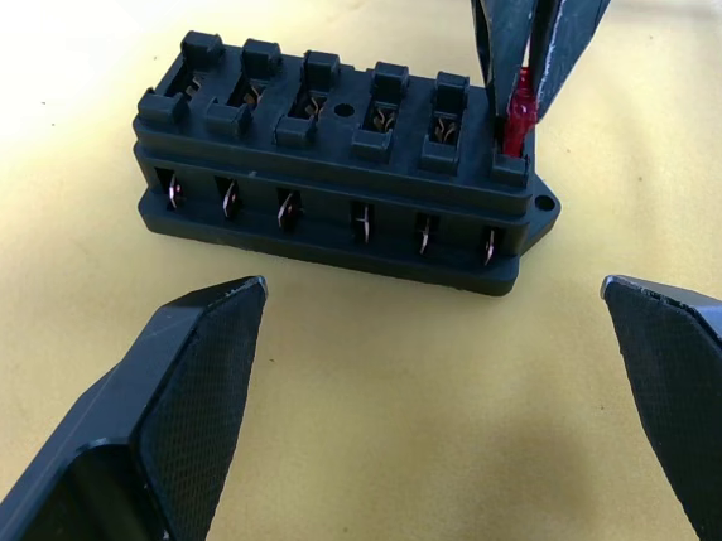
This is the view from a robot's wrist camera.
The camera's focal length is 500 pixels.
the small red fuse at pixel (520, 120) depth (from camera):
105 mm
